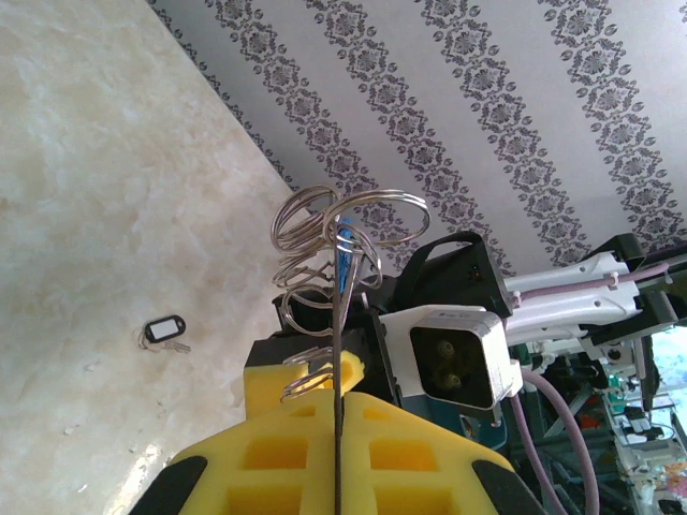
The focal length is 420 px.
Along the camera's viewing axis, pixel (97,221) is 16.2 inches out.
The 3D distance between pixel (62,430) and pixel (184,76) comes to 19.2 inches.
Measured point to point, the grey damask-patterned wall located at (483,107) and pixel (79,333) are 24.1 inches apart.
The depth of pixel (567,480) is 123.9 inches.
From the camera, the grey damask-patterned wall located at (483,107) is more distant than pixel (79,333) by 11.5 inches.
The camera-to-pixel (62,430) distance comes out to 12.7 inches.
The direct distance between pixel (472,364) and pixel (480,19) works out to 22.2 inches.
